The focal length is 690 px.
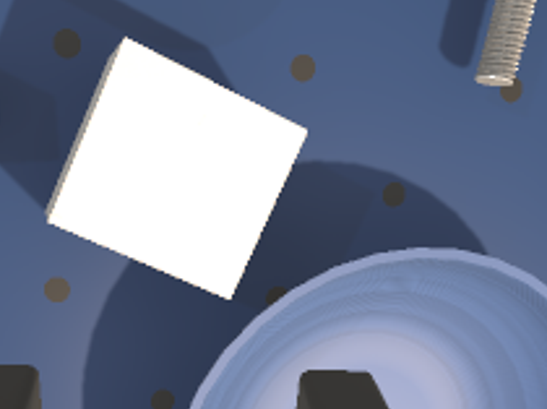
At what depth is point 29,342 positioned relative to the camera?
216 mm

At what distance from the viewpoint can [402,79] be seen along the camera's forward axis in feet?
0.832

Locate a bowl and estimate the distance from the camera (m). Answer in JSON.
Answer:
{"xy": [462, 407], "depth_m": 0.266}

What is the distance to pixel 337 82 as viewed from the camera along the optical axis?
9.68 inches

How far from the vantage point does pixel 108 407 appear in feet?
0.742

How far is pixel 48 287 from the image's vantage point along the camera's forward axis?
217 millimetres

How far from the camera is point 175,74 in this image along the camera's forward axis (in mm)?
190

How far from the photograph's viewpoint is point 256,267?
241mm

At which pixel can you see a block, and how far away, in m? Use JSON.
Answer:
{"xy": [173, 170], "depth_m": 0.191}
